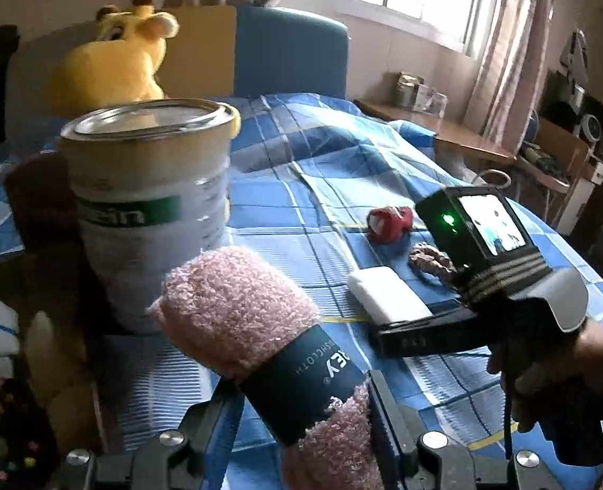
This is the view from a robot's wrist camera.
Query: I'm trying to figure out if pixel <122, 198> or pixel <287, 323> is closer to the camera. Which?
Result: It looks like pixel <287, 323> is nearer.
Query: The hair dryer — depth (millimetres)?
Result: I can't find the hair dryer in this picture.
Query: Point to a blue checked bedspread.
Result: <320, 171>
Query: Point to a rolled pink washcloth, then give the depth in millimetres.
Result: <236, 303>, 107 millimeters
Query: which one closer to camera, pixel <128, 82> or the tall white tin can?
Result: Should be the tall white tin can.
